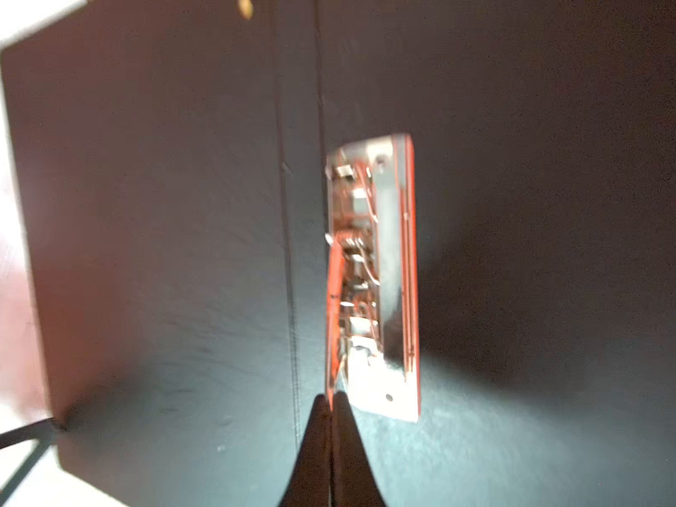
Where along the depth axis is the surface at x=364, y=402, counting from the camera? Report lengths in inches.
I'd say 4.7 inches.
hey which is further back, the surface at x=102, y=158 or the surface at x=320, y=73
That's the surface at x=102, y=158.
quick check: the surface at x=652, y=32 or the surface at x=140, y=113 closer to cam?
The nearer one is the surface at x=652, y=32.
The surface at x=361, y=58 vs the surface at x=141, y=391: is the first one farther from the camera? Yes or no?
no
